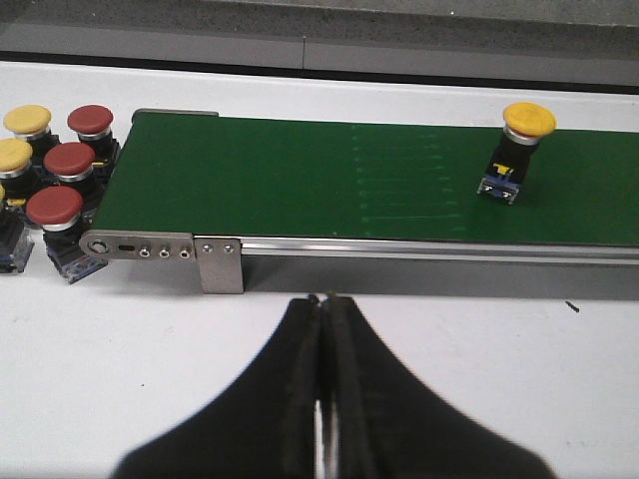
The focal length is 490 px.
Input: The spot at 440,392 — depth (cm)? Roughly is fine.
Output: 36 cm
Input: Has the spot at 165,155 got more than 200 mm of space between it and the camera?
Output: yes
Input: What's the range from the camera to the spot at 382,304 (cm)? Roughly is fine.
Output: 41 cm
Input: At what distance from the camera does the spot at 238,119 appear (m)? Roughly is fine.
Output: 0.46 m
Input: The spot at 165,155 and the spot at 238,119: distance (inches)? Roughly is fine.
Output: 3 in
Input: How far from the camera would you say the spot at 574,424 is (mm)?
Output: 352 mm
